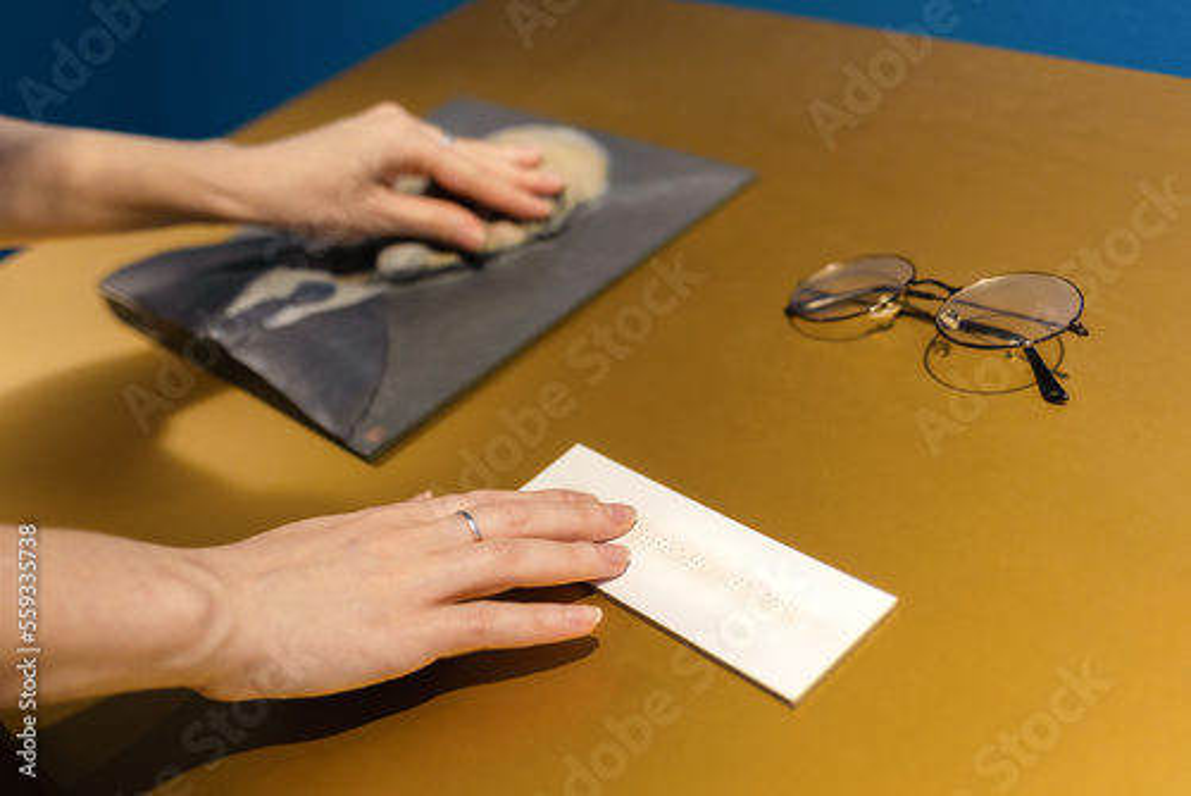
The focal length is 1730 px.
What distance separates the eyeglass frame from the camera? Somewhere near 79.1 cm.
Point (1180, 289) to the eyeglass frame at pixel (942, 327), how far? I get 10.9 cm.
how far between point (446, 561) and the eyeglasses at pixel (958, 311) Straight line: 27.0 cm.
